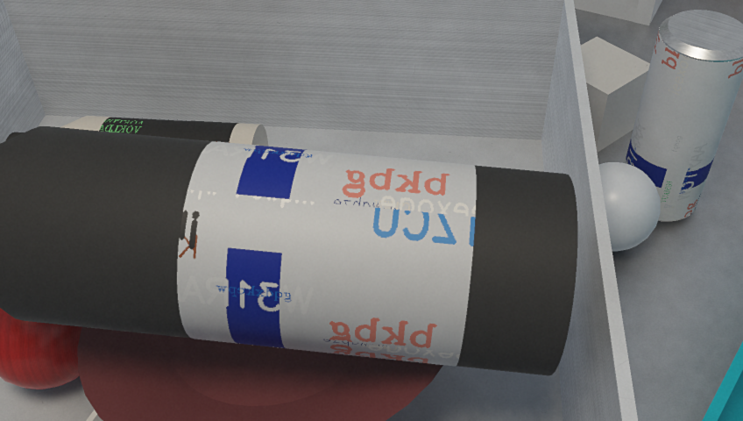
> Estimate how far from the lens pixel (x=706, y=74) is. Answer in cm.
45.8 cm
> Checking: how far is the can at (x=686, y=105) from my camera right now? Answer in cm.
47.5 cm
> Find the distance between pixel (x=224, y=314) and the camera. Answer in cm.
32.6 cm
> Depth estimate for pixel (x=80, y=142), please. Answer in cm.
34.0 cm
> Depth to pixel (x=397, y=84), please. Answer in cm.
58.4 cm
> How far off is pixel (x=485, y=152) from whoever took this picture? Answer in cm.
59.5 cm
